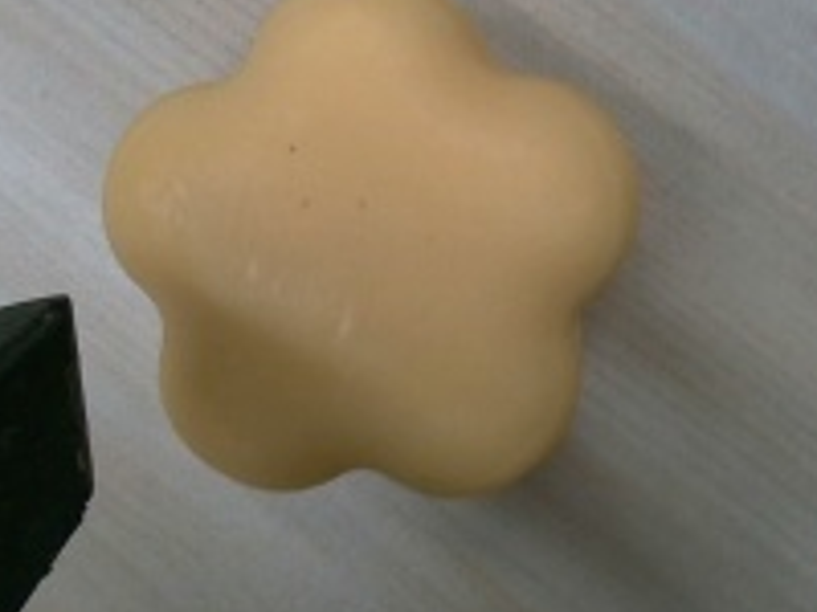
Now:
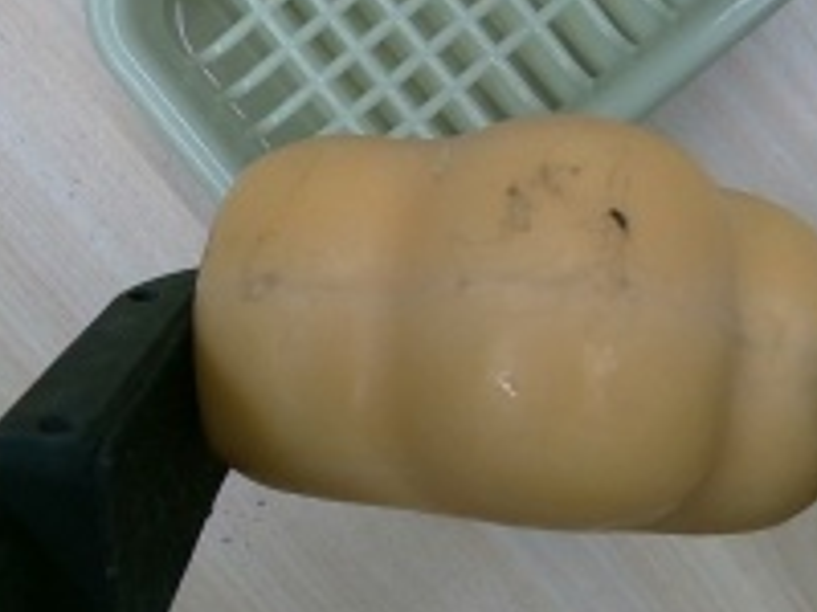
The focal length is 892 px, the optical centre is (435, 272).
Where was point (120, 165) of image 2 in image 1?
out of view
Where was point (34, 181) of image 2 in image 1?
out of view
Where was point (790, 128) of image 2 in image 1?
out of view
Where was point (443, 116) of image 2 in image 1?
out of view
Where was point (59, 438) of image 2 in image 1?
on the gripper
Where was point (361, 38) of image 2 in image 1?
out of view
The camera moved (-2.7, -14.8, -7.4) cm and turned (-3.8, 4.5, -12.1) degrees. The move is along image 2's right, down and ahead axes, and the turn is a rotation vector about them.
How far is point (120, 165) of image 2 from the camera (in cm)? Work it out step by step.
Match in image 1: out of view, so can't triangulate
Estimated depth ≈ 19.0 cm
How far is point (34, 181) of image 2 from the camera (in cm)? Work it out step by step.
Match in image 1: out of view, so can't triangulate
Estimated depth ≈ 19.1 cm
